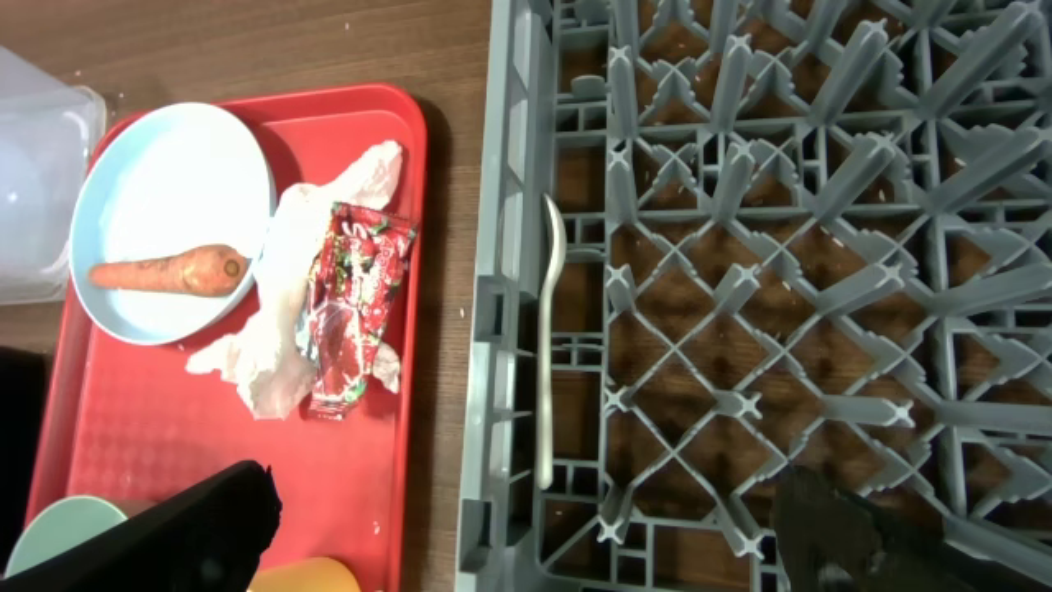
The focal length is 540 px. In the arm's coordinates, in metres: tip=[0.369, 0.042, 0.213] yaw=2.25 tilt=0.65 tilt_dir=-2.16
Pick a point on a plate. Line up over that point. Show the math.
Plate: pixel (176, 191)
Going straight down, the gripper lands at: (605, 428)
Error right in the image: about -0.328 m
Error up in the image: about 0.173 m
Image right, in the arm's axes = (cos(yaw), sin(yaw)) = (cos(2.25), sin(2.25)) = (-0.628, 0.778)
Image up, in the arm's axes = (-sin(yaw), cos(yaw)) = (-0.778, -0.628)
Move = error right * image right + error up * image up = -0.328 * (-0.628, 0.778) + 0.173 * (-0.778, -0.628) = (0.071, -0.364) m
New position = tip + move = (0.369, 0.042) + (0.071, -0.364) = (0.440, -0.322) m
Distance to move = sqrt(0.071^2 + (-0.364)^2) = 0.371 m
Lined up before the move (within 0.02 m)? 0.371 >= 0.02, so no
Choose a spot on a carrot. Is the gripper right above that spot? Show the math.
Carrot: pixel (203, 272)
Going straight down, the gripper lands at: (605, 428)
Error right in the image: about -0.258 m
Error up in the image: about 0.095 m
Image right, in the arm's axes = (cos(yaw), sin(yaw)) = (cos(2.25), sin(2.25)) = (-0.628, 0.778)
Image up, in the arm's axes = (-sin(yaw), cos(yaw)) = (-0.778, -0.628)
Move = error right * image right + error up * image up = -0.258 * (-0.628, 0.778) + 0.095 * (-0.778, -0.628) = (0.088, -0.260) m
New position = tip + move = (0.369, 0.042) + (0.088, -0.260) = (0.457, -0.218) m
Distance to move = sqrt(0.088^2 + (-0.260)^2) = 0.274 m
Lined up (within 0.02 m)? 0.274 >= 0.02, so no
